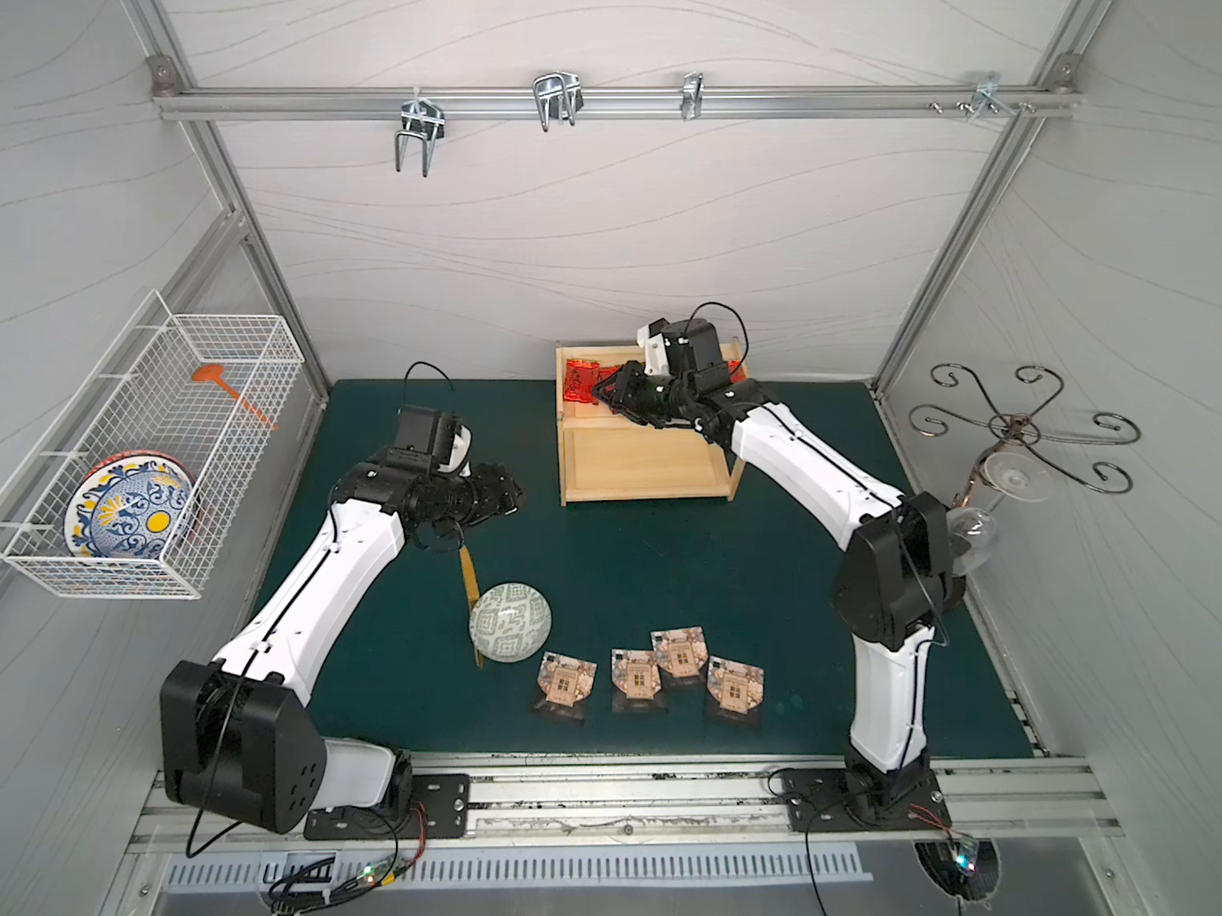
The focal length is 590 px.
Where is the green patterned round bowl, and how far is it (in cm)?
(510, 621), 90.2 cm
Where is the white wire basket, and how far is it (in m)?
(152, 471), 0.624 m
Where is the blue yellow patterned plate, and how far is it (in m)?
(141, 503), 0.636 m
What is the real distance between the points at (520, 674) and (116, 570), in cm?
50.8
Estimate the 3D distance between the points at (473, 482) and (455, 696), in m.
0.343
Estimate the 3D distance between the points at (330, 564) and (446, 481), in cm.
20.8
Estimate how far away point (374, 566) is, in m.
0.534
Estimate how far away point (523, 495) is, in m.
0.801
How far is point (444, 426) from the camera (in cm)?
66.1
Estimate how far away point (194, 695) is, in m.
0.406
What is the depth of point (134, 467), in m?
0.614
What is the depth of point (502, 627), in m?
0.894
